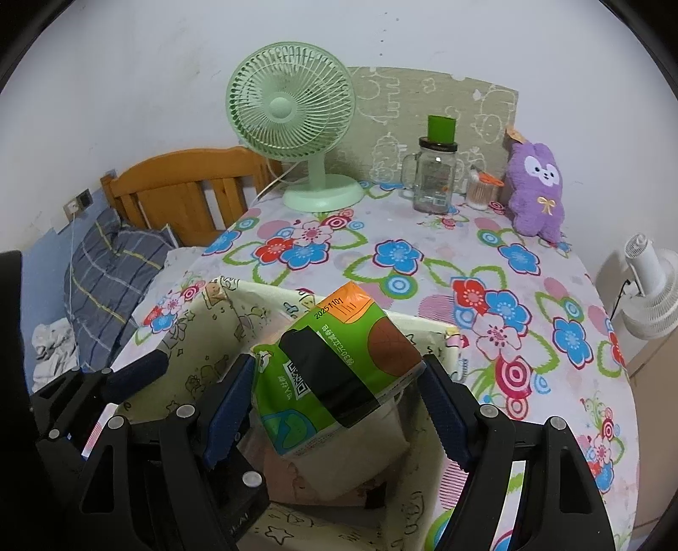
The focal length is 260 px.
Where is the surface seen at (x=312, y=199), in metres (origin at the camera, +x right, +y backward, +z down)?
(-0.047, -0.479, -0.174)

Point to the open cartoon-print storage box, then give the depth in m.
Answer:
[199, 339], 0.187 m

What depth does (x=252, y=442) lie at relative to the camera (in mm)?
147

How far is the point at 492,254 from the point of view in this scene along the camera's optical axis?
36.6 centimetres

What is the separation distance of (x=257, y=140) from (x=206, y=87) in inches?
15.37

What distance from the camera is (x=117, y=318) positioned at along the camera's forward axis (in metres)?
0.598

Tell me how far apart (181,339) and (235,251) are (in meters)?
0.262

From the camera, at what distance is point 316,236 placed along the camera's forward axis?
0.419 metres

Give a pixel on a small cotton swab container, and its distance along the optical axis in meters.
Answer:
[479,191], 0.452 meters

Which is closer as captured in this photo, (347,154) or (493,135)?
(493,135)

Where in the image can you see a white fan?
[653,288]

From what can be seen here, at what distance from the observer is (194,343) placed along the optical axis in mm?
182

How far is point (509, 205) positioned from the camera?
42.0cm

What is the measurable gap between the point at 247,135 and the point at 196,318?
0.343 m

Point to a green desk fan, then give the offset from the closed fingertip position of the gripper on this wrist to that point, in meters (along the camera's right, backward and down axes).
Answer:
(293, 119), offset (-0.067, -0.197, -0.292)

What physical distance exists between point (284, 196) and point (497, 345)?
482mm

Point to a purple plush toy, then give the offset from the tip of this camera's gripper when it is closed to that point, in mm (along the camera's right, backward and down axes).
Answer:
(538,187), offset (387, -232, -235)

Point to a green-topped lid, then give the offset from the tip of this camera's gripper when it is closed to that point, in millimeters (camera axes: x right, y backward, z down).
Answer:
(442, 131), offset (179, -229, -307)

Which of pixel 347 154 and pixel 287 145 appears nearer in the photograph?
pixel 287 145

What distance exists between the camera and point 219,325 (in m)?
0.207

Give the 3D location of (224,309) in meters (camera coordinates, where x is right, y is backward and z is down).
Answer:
(-0.096, -0.209, 0.016)

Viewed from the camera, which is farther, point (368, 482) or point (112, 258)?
point (112, 258)

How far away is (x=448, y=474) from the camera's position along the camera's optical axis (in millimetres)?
161
